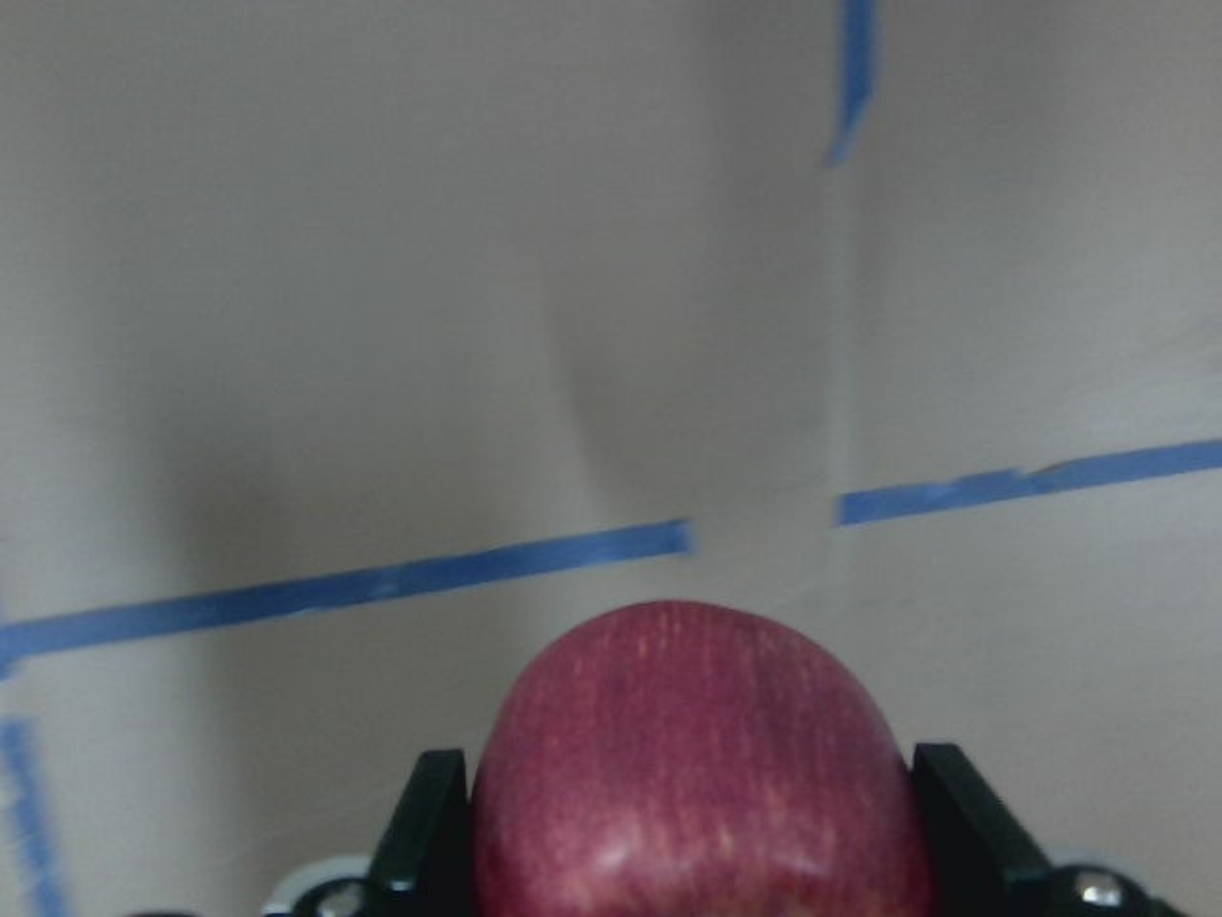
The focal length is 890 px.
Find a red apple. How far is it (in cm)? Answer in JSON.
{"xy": [684, 763], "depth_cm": 13.2}
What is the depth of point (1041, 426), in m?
0.28
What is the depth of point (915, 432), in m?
0.28
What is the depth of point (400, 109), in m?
0.23
